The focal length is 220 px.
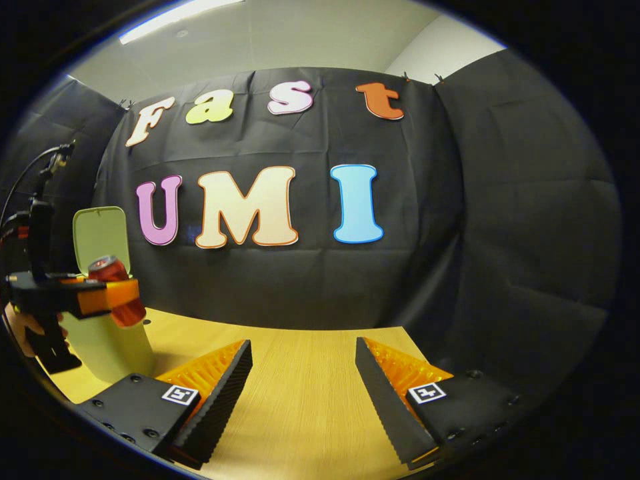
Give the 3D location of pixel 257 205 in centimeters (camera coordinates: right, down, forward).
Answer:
(-21.3, -13.4, 69.3)

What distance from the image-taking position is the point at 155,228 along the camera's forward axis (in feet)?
2.161

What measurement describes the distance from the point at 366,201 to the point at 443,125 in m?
0.631

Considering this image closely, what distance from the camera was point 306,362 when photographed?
496 mm

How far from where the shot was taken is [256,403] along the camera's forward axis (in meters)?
0.310

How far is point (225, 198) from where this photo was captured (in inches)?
27.07

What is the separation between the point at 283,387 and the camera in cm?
38.3

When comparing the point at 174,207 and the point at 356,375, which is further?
the point at 174,207

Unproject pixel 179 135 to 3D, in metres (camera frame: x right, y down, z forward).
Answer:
(-0.605, -0.534, 0.671)

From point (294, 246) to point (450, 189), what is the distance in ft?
2.189

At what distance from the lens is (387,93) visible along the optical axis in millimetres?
734

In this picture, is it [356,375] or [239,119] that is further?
[239,119]

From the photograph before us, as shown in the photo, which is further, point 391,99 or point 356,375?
point 391,99

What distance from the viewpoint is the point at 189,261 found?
67.7 cm

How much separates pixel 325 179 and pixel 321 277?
0.376 m

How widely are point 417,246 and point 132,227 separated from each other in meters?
1.164

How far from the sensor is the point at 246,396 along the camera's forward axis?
12.92 inches

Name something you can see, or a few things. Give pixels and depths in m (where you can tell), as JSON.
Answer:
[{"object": "bin", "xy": [109, 343]}, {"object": "wooden table", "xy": [305, 407], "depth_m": 0.318}, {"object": "can", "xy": [129, 314]}]
